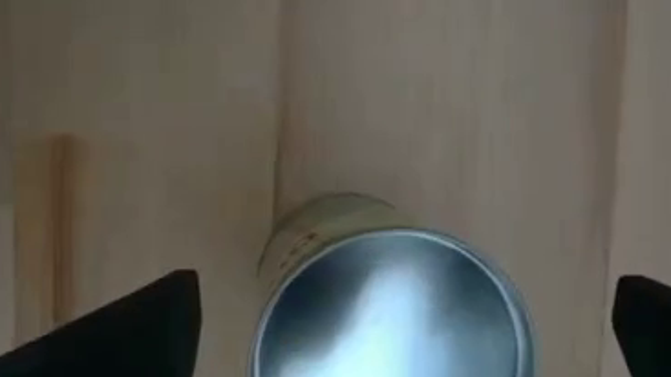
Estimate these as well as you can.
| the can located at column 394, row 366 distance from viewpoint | 129 millimeters |
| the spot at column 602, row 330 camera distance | 239 millimeters |
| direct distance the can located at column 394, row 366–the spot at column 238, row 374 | 112 millimeters |
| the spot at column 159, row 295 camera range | 93 millimeters |
